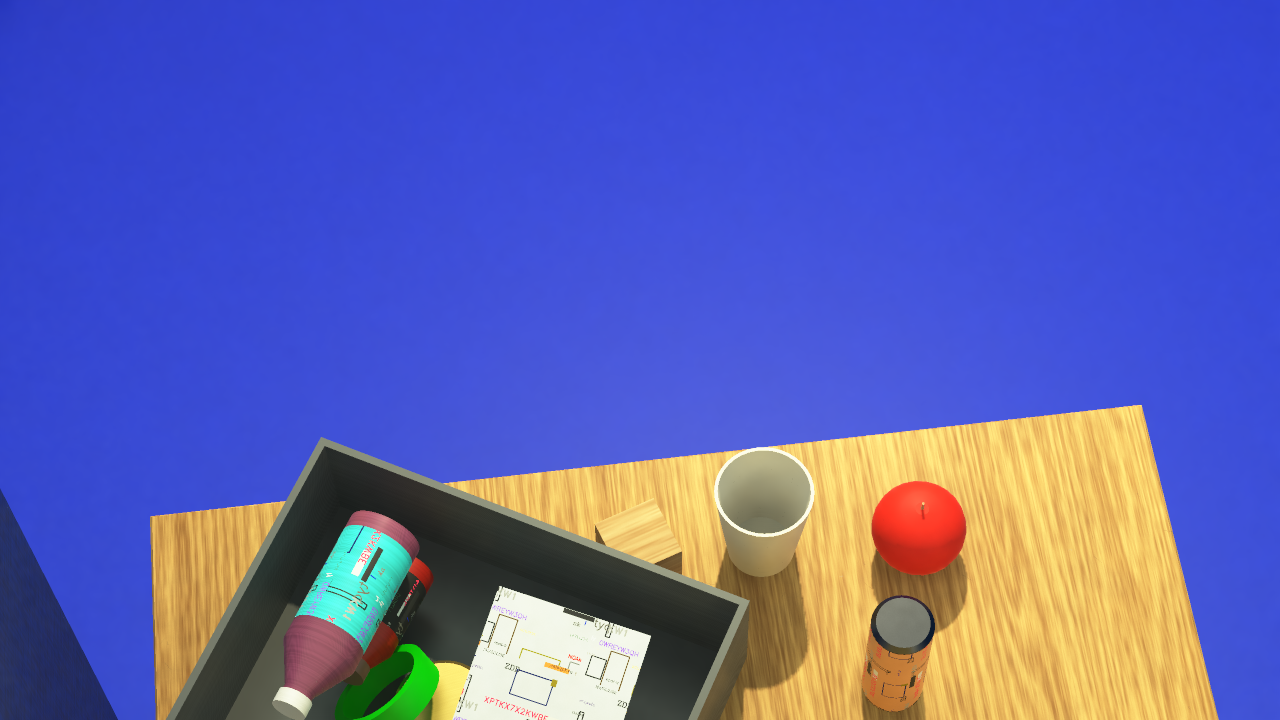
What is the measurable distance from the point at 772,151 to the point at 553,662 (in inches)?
59.82

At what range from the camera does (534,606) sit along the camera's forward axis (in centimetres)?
215.5

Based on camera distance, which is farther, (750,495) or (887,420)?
(887,420)

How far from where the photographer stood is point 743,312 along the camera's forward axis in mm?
3416

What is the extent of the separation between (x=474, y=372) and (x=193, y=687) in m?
1.281

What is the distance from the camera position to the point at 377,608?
214.7cm

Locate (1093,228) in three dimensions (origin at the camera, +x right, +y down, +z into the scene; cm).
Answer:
(60.8, -17.6, 347.3)

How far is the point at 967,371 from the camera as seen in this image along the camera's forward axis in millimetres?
3367

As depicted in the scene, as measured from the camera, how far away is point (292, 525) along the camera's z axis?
222.9cm

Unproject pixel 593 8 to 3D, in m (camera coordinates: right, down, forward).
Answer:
(-0.066, -0.498, 3.666)

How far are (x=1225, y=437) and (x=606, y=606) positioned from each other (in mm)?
1301

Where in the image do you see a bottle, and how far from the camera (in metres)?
[343, 608], 2.127 metres

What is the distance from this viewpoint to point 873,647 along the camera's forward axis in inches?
84.51

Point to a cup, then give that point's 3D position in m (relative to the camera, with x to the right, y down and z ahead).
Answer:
(763, 507), at (0.110, 0.132, 2.313)

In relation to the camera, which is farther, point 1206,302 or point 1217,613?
point 1206,302

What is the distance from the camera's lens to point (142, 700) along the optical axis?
3.157 meters

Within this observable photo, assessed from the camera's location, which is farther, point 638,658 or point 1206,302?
point 1206,302

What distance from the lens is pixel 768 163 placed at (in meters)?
3.532

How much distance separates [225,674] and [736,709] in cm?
43.9
